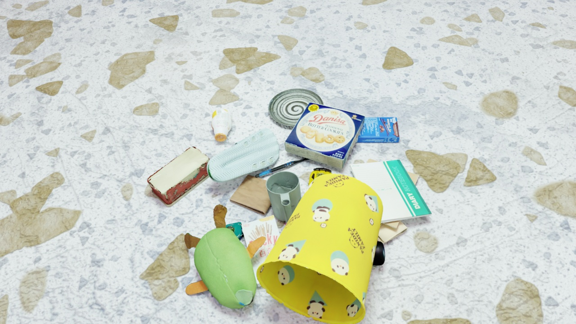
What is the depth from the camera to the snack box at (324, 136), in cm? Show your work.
Edges: (295, 124), (354, 146)
Actual size across the view ≈ 18.2 cm
Apparent size = √((354 - 295)² + (146 - 124)²) = 63 px
Focal length ≈ 410 px
Depth = focal length · actual size / apparent size = 410 · 18.2 / 63 = 118.4 cm
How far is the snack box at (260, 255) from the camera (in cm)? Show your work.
Edges: (242, 223), (256, 274)
Actual size across the view ≈ 12.5 cm
Apparent size = √((256 - 242)² + (274 - 223)²) = 53 px
Depth = focal length · actual size / apparent size = 410 · 12.5 / 53 = 96.7 cm
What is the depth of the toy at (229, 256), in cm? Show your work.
Edges: (223, 205), (224, 306)
Actual size across the view ≈ 23.3 cm
Apparent size = √((224 - 223)² + (306 - 205)²) = 101 px
Depth = focal length · actual size / apparent size = 410 · 23.3 / 101 = 94.6 cm
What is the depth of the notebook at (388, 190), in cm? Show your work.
Edges: (351, 165), (430, 214)
Actual size across the view ≈ 24.4 cm
Apparent size = √((430 - 351)² + (214 - 165)²) = 93 px
Depth = focal length · actual size / apparent size = 410 · 24.4 / 93 = 107.6 cm
